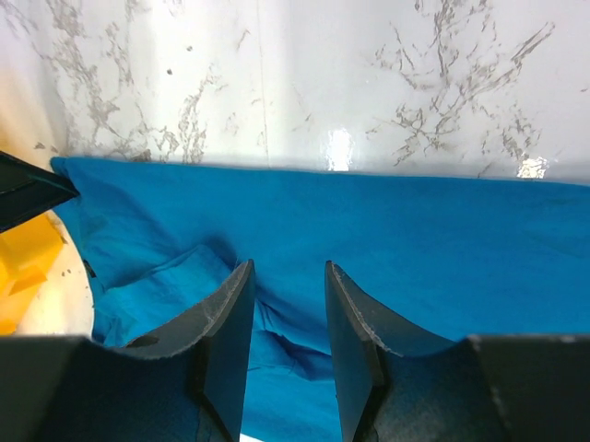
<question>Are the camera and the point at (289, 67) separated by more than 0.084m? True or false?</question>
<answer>True</answer>
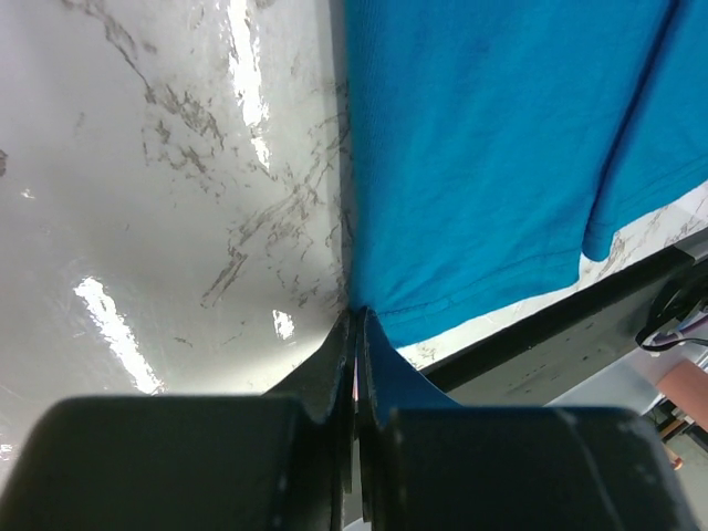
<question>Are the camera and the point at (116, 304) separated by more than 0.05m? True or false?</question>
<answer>True</answer>
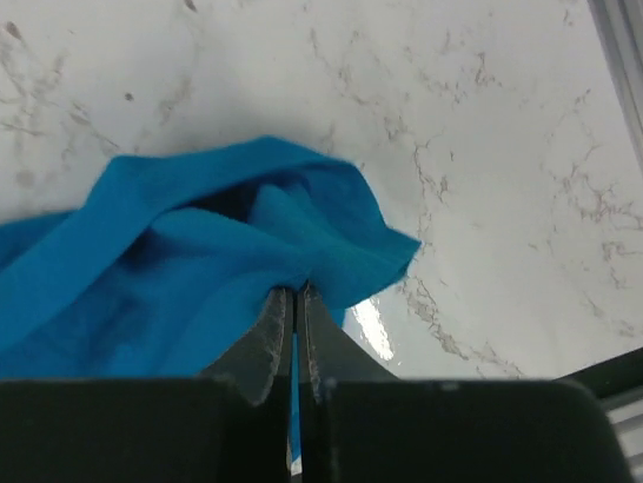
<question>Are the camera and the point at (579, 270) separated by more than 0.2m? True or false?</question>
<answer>True</answer>
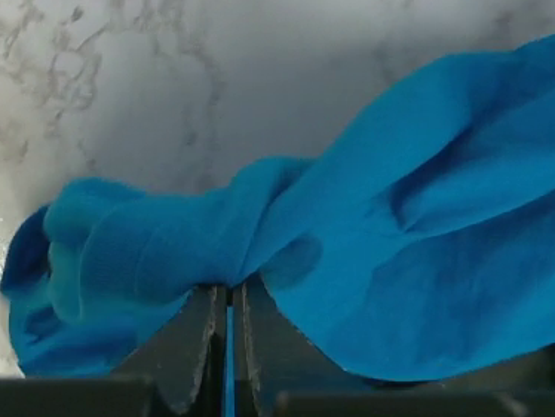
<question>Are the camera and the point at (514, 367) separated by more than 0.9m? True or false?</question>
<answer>False</answer>
